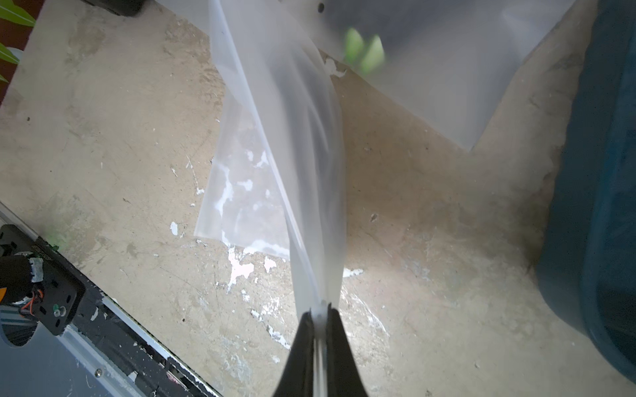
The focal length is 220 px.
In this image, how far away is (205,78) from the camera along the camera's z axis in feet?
0.993

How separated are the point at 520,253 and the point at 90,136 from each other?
1.877ft

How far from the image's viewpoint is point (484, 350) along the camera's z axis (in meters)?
0.205

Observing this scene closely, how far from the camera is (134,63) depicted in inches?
13.22

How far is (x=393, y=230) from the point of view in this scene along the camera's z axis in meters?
0.232

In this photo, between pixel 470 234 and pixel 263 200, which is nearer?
pixel 470 234

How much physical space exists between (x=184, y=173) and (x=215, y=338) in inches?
7.78

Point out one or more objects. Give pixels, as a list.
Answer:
- bag (299, 144)

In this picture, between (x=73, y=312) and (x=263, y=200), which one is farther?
(x=73, y=312)

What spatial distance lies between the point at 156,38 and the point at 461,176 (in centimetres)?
44.3

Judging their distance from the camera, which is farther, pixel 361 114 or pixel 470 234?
pixel 361 114

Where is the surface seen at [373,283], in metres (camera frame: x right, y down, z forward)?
(0.059, 0.083, 0.232)

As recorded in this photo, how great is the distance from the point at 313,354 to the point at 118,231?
372 mm

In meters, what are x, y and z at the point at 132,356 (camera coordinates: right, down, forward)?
(-0.241, 0.194, 0.291)

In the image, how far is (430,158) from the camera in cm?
22.9

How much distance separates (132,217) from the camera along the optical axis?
1.025ft

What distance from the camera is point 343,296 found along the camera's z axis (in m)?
0.237

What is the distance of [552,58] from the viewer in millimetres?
212
